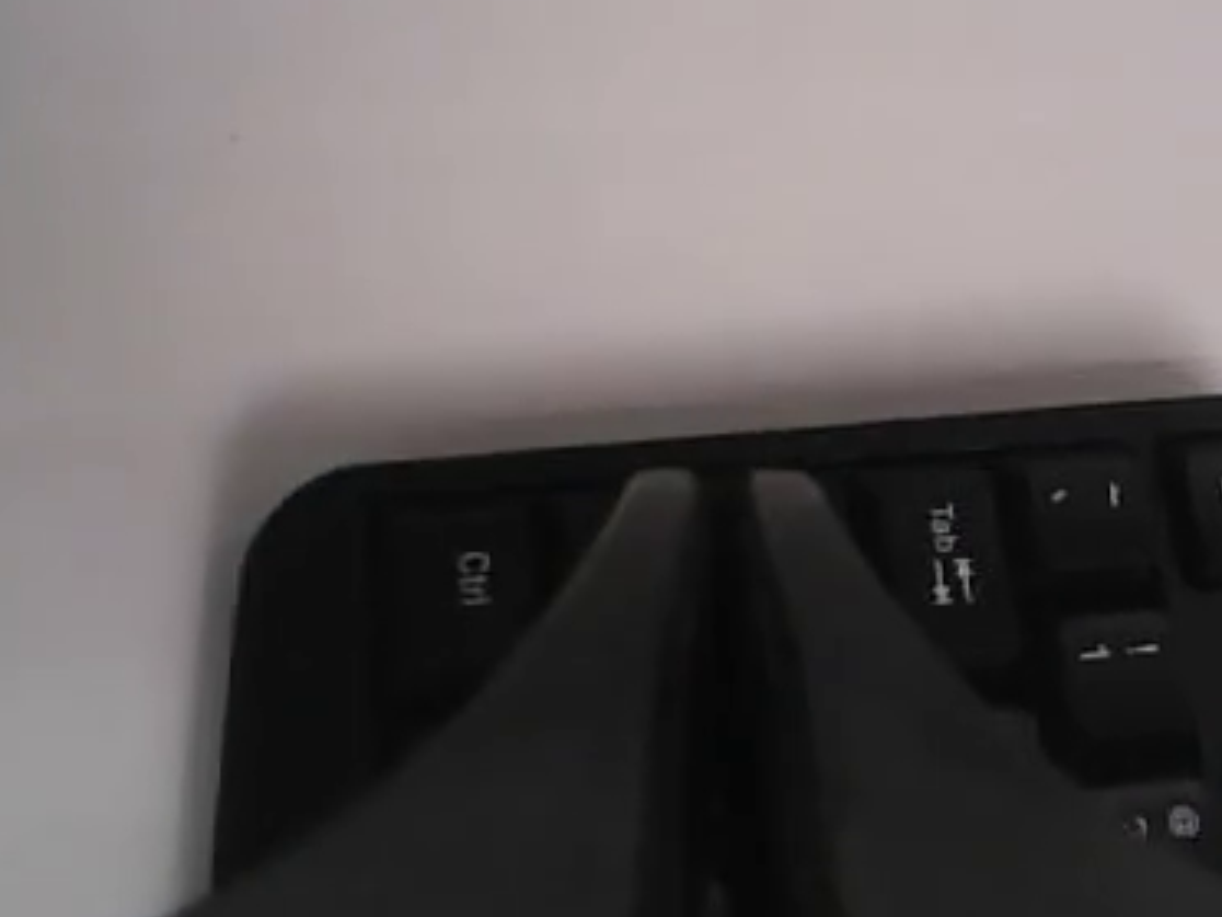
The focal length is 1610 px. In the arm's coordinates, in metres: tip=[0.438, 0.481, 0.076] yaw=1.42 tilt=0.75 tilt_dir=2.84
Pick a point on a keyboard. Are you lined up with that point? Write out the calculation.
Keyboard: pixel (1151, 586)
Where the gripper would land, going straight down: (601, 756)
Error right in the picture ≈ 0.065 m
Error up in the picture ≈ 0.020 m
Picture right, in the arm's axes = (cos(yaw), sin(yaw)) = (cos(1.42), sin(1.42)) = (0.150, 0.989)
Picture up, in the arm's axes = (-sin(yaw), cos(yaw)) = (-0.989, 0.150)
Move = error right × picture right + error up × picture up = 0.065 × (0.150, 0.989) + 0.020 × (-0.989, 0.150) = (-0.010, 0.067) m
Target = tip + move = (0.438, 0.481) + (-0.010, 0.067) = (0.428, 0.548) m
Length of the move = √((-0.010)² + 0.067²) = 0.068 m
Lined up (within 0.02 m)? 0.068 ≥ 0.02, so no
